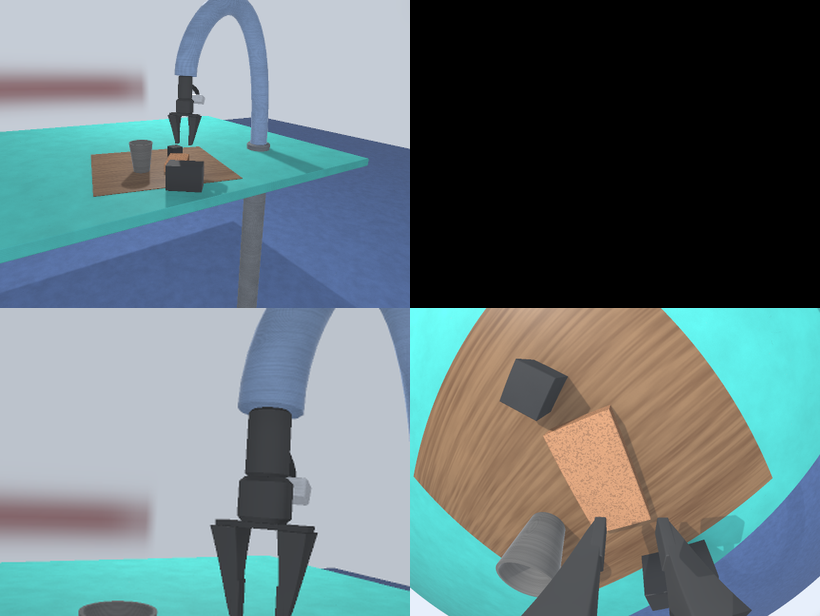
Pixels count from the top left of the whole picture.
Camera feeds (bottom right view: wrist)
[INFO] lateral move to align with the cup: Left: 3 inches
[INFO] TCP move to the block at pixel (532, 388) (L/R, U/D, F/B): Left: 3 inches, then up: 4 inches, then forward: 1 inch
